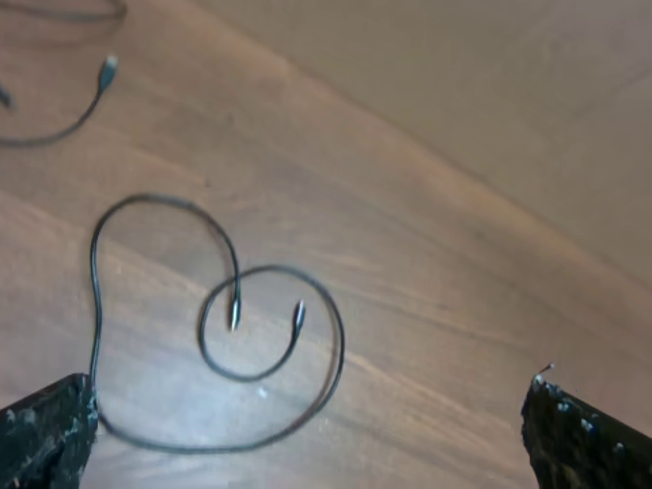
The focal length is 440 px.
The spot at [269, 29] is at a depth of 62.8 cm.
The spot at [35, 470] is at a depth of 7.7 cm.
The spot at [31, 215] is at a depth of 42.4 cm.
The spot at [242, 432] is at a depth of 44.2 cm.
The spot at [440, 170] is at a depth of 71.8 cm.
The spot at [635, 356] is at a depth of 77.4 cm.
